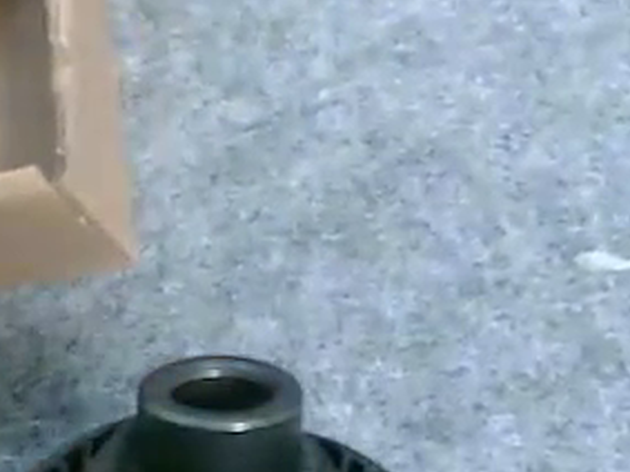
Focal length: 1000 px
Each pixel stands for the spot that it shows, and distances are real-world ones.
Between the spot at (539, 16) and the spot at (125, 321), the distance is ten centimetres.
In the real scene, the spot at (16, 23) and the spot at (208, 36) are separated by four centimetres, point to point.
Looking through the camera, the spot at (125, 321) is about nineteen centimetres away.
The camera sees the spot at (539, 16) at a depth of twenty centimetres.
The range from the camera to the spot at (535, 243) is nineteen centimetres.
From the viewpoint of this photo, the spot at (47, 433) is eighteen centimetres away.
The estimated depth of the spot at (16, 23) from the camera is twenty centimetres.
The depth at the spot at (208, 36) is twenty centimetres.
